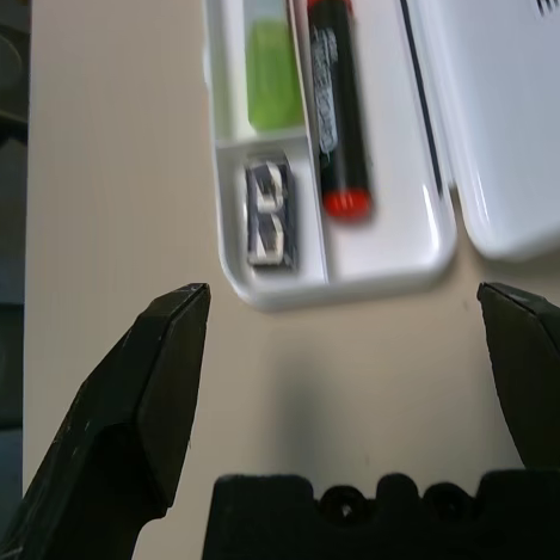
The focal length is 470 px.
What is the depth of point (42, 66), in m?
0.207
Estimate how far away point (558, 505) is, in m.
0.059
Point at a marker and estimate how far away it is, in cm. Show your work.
Position in the image: (346, 198)
Edges: (315, 105), (358, 100)
Size in pixels = √((358 − 315)² + (105 − 100)²) = 43 px
Real size ≈ 1.6 cm
Distance = focal length × real size ÷ size in pixels = 470 × 1.6 ÷ 43 = 17.5 cm
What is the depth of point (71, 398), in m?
0.173
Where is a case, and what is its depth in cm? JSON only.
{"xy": [543, 100], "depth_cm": 13.8}
